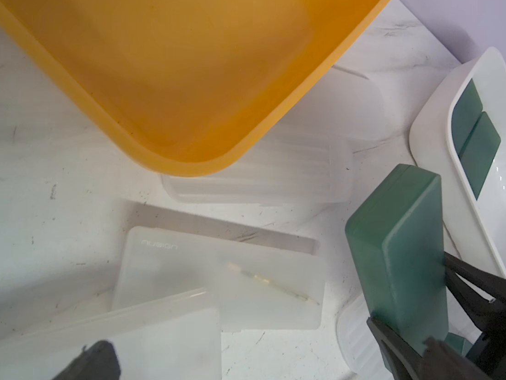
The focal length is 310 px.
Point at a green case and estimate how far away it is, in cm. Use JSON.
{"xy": [393, 228], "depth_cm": 19.0}
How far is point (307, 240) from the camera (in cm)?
34.7
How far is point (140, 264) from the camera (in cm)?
23.3
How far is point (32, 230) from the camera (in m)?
0.213
